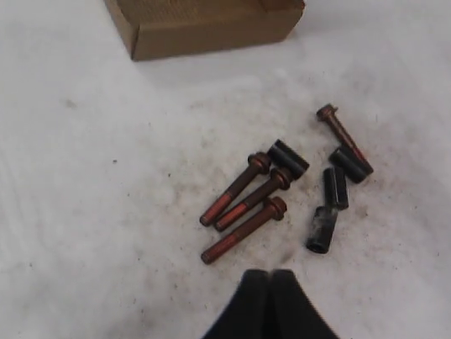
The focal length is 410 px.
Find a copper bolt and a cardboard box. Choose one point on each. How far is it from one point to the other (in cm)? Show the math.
Copper bolt: at (275, 208), depth ≈ 30.8 cm
Cardboard box: at (155, 29), depth ≈ 30.4 cm
Difference across the image ≈ 15.7 cm
Depth difference = 30.8 - 30.4 = 0.4 cm
Distance = √(difference across the image² + depth difference²) = √(15.7² + 0.4²) = 15.7 cm
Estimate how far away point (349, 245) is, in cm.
33.5
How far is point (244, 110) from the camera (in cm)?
35.1
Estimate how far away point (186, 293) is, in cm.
27.3
